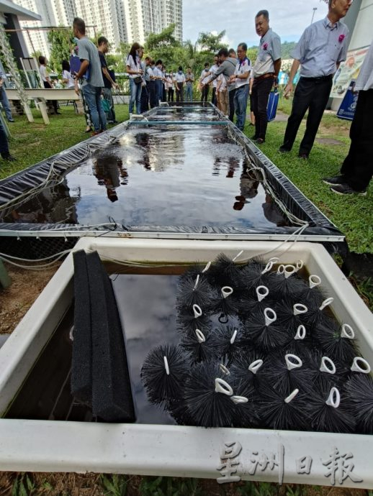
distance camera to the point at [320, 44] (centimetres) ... 254
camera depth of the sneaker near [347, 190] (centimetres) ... 227
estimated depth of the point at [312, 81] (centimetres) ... 266
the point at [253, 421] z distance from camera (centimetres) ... 99
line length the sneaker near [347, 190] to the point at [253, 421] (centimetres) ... 190
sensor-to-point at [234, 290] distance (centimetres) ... 135
